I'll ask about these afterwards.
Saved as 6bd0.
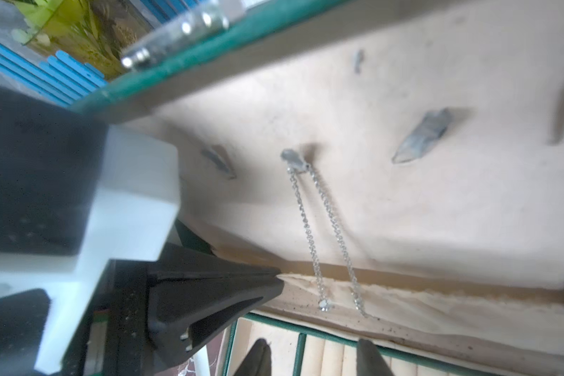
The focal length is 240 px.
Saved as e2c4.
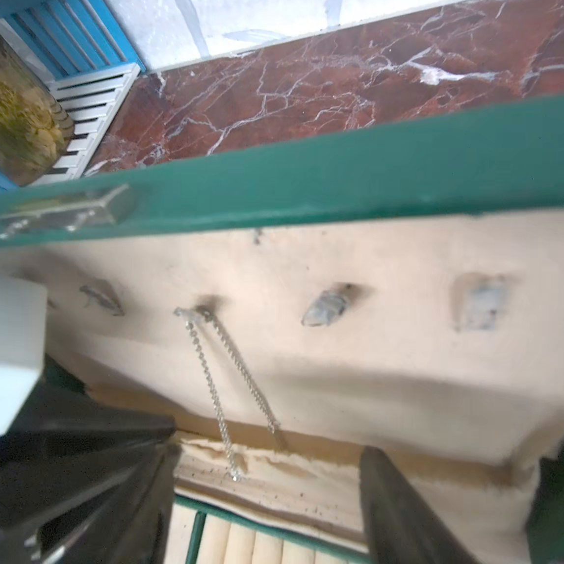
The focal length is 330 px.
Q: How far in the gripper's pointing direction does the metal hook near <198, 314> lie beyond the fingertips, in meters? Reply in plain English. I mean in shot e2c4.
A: The forward distance from the fingertips along the approach axis to the metal hook near <198, 314> is 0.030 meters.
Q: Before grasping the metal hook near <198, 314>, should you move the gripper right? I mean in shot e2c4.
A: no
